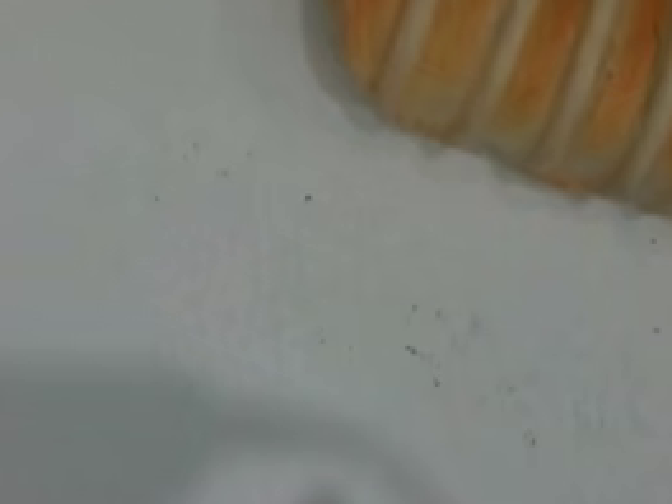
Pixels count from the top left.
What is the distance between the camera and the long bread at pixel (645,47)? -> about 12.0 in
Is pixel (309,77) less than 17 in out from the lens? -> yes
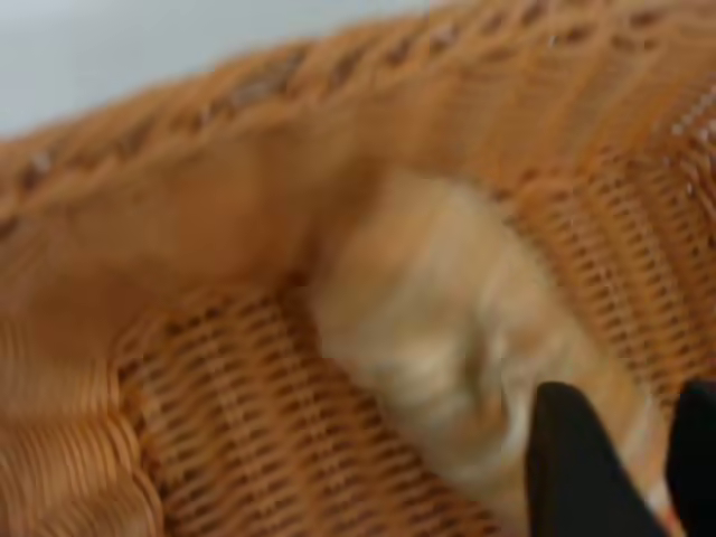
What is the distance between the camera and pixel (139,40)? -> about 8.0 in
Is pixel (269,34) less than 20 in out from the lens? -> yes
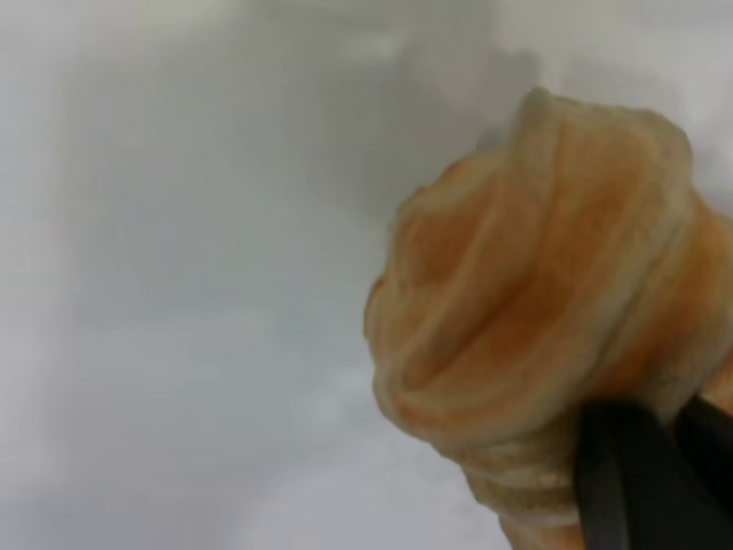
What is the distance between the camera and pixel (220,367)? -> about 5.7 in
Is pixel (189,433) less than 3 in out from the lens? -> no
